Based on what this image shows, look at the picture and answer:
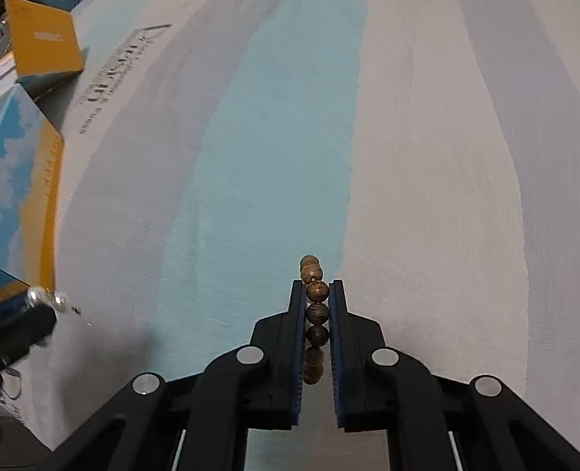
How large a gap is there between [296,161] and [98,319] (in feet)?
0.747

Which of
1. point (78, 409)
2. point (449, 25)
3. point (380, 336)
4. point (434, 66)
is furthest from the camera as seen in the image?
point (449, 25)

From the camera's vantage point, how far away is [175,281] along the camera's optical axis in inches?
10.21

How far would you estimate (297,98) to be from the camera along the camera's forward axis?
32.0cm

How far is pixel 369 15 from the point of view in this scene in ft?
1.240

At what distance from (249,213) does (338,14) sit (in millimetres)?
330

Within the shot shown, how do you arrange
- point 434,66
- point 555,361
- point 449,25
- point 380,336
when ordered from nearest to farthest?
1. point 380,336
2. point 555,361
3. point 434,66
4. point 449,25

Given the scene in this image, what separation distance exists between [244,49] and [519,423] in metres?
0.443

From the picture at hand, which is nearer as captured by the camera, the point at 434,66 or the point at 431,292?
the point at 431,292

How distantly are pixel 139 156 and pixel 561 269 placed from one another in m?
0.413

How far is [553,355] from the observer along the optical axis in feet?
0.594

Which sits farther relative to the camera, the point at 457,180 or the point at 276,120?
the point at 276,120

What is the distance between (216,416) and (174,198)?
0.838ft

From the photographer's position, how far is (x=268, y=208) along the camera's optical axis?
269 mm

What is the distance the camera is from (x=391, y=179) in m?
0.262

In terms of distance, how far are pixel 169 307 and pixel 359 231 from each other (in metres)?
0.162

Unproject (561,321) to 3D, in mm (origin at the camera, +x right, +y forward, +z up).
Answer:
(208, 188, -73)

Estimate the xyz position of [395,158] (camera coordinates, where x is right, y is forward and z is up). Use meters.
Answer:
(0.089, 0.269, 0.066)

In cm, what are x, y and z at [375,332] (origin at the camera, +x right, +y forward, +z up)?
(2.5, 9.3, -2.9)

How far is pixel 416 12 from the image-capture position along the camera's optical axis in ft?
1.218

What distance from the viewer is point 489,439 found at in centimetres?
4.9

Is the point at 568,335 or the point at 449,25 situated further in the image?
the point at 449,25

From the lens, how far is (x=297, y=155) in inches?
11.30
